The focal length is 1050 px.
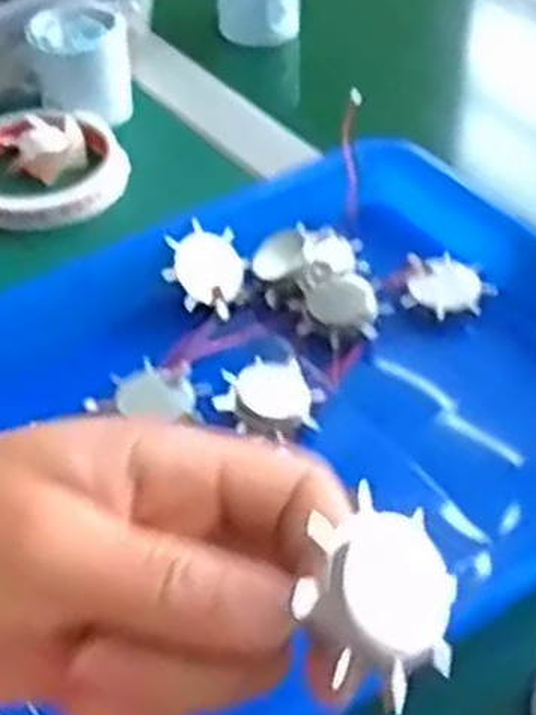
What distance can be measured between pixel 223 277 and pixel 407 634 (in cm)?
28.9

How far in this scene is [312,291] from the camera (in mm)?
485

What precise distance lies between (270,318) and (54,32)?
0.764 ft

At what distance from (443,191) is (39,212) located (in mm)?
203

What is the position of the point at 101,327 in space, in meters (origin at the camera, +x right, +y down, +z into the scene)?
(-0.076, -0.014, 0.479)

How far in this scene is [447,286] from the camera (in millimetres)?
490

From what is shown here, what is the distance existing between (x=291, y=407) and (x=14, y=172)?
0.24 meters

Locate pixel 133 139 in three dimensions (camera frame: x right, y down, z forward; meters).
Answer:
(-0.089, -0.142, 0.700)

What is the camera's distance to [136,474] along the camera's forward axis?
0.24m

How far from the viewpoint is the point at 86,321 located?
18.77 inches

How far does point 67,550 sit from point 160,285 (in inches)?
10.78

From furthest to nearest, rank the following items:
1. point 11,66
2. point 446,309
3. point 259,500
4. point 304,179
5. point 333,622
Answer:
point 11,66 > point 304,179 > point 446,309 > point 259,500 > point 333,622

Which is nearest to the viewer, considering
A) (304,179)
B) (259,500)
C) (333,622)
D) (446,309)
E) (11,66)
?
(333,622)

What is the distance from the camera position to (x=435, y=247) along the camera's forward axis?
1.671 ft

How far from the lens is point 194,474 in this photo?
244 millimetres

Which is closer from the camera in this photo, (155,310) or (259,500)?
(259,500)

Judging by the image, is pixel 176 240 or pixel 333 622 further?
pixel 176 240

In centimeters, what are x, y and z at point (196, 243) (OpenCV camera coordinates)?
(-3.4, -5.3, 49.6)

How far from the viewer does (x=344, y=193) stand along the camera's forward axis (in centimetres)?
53.6

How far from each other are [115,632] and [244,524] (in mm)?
40

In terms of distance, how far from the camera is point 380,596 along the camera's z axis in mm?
231

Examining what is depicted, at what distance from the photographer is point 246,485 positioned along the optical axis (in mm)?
247

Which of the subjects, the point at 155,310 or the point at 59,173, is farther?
the point at 59,173
